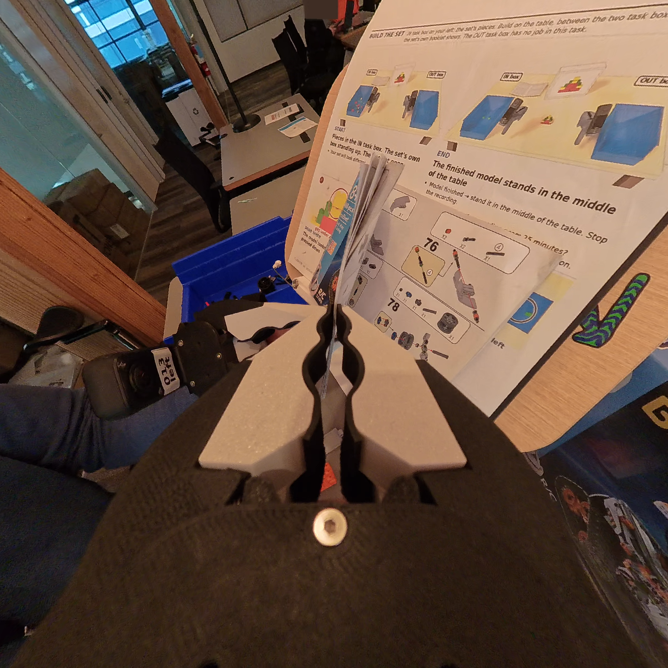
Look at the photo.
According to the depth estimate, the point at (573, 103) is 0.16 m from the camera.
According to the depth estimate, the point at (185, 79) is 4.67 m from the camera.
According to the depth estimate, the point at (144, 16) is 4.28 m from the camera.
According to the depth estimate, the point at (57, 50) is 3.27 m from the camera.
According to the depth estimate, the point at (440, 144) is 0.21 m from the camera.
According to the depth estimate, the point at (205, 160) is 4.55 m from the camera.
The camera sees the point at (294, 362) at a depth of 0.09 m.
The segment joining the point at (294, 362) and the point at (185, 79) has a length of 6.71 m.
